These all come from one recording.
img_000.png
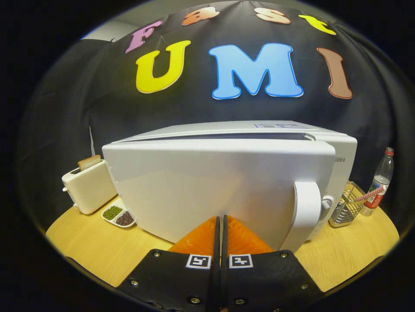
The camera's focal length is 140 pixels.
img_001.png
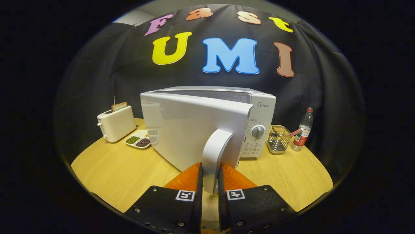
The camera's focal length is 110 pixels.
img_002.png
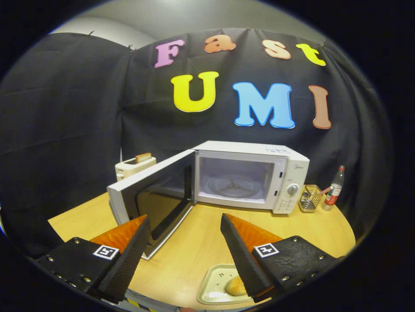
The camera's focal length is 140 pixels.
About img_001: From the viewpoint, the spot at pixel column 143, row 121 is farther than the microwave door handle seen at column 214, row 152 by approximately 54 centimetres.
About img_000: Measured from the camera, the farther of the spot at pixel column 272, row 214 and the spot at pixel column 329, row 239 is the spot at pixel column 329, row 239.
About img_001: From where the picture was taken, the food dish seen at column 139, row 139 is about 42 centimetres away.
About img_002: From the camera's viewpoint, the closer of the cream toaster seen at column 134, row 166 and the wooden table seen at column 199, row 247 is the wooden table.
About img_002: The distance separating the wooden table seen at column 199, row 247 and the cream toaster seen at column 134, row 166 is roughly 43 centimetres.
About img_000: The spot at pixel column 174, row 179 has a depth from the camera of 14 centimetres.
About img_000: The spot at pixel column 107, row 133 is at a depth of 66 centimetres.
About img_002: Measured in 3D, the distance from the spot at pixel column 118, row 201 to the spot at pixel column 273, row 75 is 94 centimetres.
